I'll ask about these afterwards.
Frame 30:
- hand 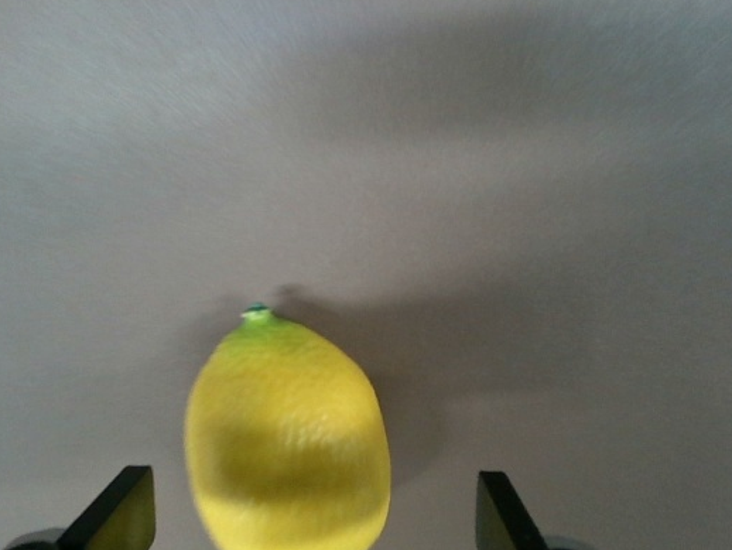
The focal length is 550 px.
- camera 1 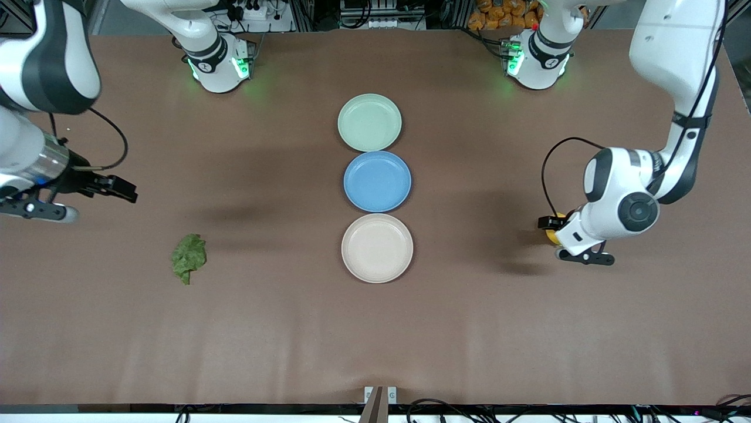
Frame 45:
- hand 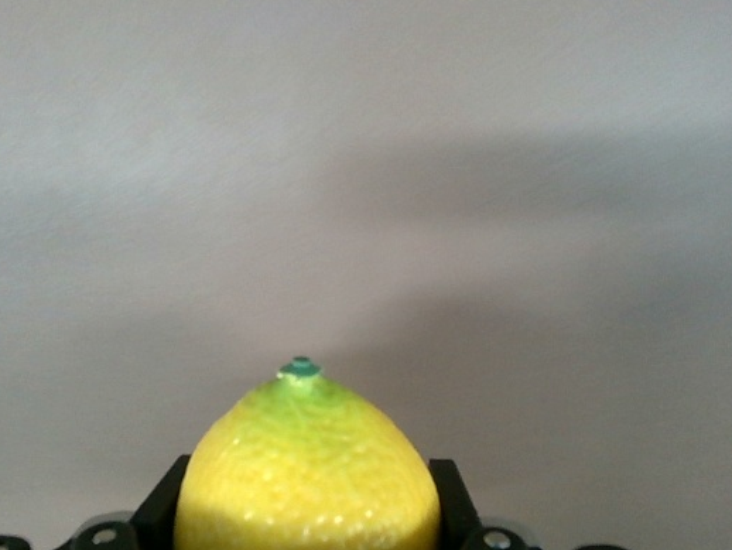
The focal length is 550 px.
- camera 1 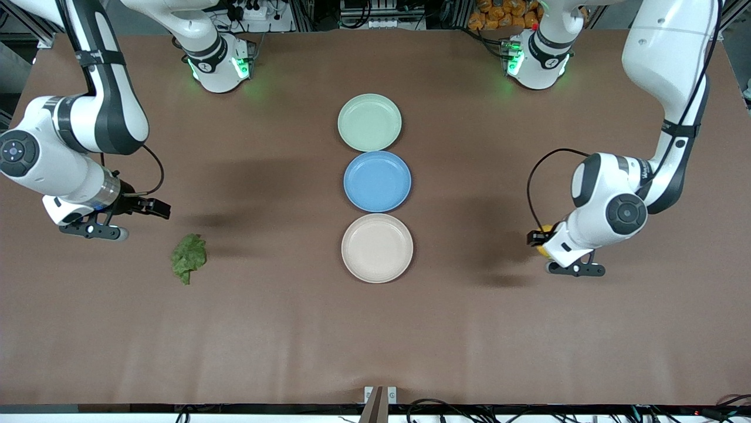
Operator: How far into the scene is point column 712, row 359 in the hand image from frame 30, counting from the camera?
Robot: Close to 7 inches.
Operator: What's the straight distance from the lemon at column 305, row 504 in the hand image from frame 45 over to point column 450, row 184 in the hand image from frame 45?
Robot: It comes to 4 inches.
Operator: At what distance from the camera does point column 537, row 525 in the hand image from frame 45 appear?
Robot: The camera is 8 inches from point column 537, row 525 in the hand image from frame 45.
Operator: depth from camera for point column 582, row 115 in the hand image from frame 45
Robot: I'd estimate 7 inches.
